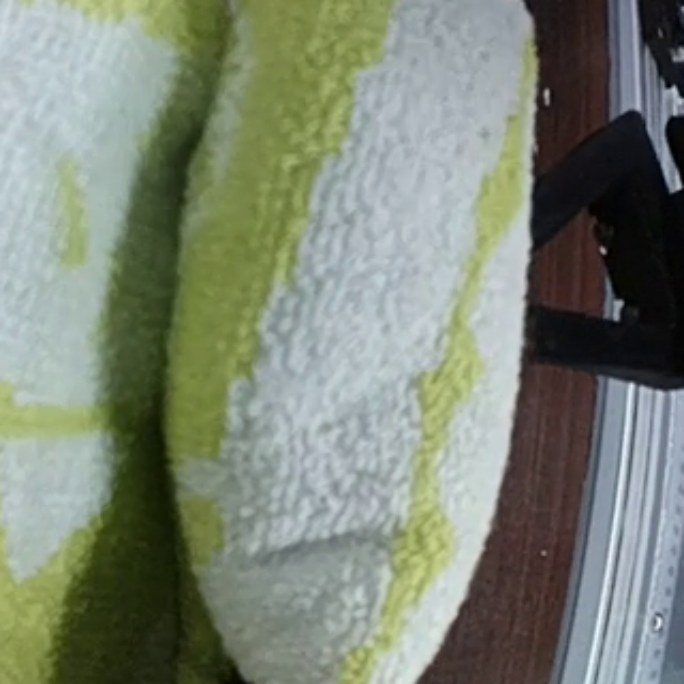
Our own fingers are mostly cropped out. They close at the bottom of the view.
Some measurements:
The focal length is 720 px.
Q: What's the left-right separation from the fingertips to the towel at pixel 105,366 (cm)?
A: left by 2.1
